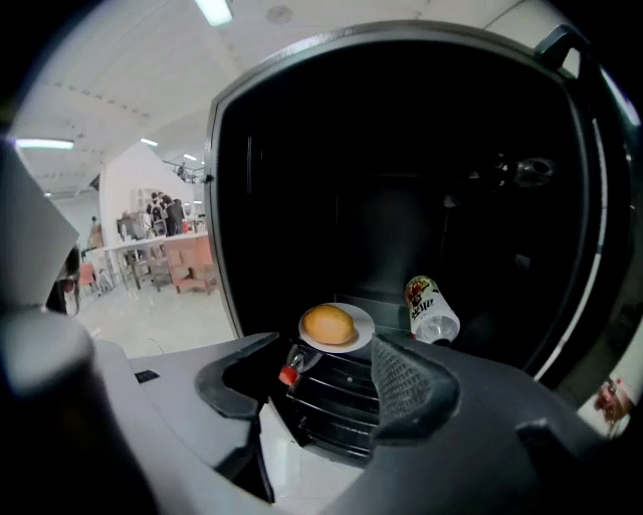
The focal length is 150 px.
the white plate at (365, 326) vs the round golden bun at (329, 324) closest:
round golden bun
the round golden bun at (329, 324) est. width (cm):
9.2
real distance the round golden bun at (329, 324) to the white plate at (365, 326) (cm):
11.2
